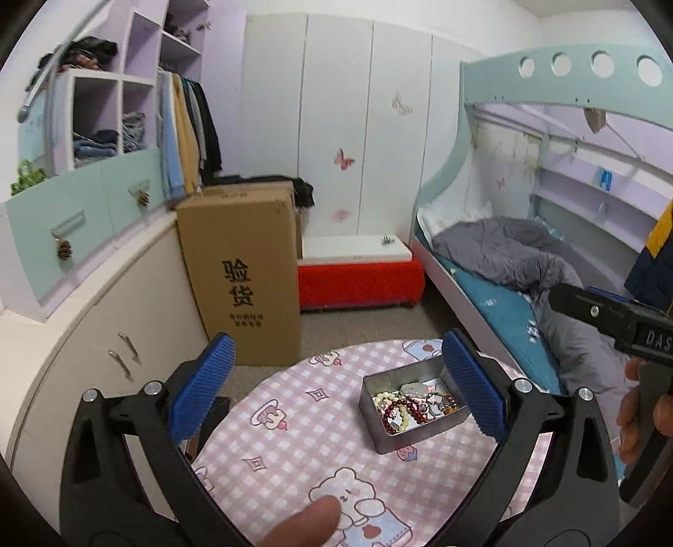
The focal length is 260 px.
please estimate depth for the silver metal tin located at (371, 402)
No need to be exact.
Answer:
27 cm
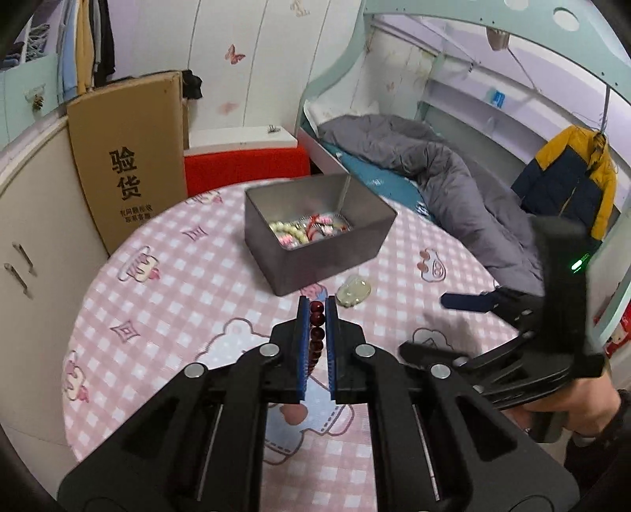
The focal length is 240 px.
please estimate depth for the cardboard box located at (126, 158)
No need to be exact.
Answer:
62 cm
